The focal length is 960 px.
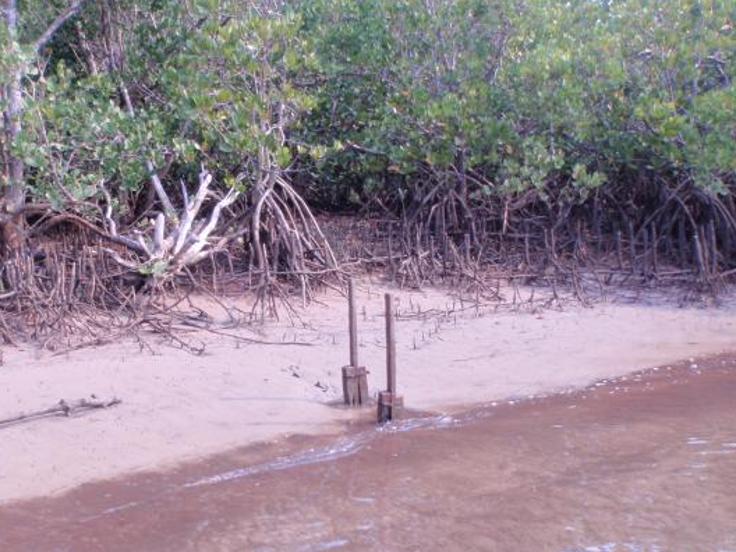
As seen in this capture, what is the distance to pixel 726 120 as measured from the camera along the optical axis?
36.3 ft

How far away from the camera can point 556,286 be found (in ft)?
39.2

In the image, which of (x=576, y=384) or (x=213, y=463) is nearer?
(x=213, y=463)

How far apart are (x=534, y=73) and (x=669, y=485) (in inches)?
276

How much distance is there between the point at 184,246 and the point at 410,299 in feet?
8.43

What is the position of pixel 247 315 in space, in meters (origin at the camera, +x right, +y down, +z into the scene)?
(-1.19, 0.39, 9.49)

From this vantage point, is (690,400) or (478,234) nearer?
(690,400)

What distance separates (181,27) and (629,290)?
6.13 m

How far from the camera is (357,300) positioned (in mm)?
10716

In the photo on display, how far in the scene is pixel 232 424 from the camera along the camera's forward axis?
6644 mm

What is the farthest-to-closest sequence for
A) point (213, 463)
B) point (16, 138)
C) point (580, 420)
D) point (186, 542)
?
point (16, 138), point (580, 420), point (213, 463), point (186, 542)

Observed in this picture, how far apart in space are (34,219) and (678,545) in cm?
715

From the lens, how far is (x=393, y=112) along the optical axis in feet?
40.1

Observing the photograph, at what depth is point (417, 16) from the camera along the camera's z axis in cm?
1200

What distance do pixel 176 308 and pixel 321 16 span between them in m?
5.09

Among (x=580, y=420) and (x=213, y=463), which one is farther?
(x=580, y=420)

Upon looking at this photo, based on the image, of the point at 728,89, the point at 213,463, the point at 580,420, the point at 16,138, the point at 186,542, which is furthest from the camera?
the point at 728,89

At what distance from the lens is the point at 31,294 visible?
8437mm

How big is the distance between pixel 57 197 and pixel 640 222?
8.10m

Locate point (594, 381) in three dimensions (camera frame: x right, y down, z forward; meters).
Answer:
(1.96, 0.91, 8.43)

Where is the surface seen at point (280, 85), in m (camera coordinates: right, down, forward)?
(-0.99, -2.15, 10.98)

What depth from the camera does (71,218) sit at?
9.25m

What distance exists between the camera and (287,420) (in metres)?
6.80
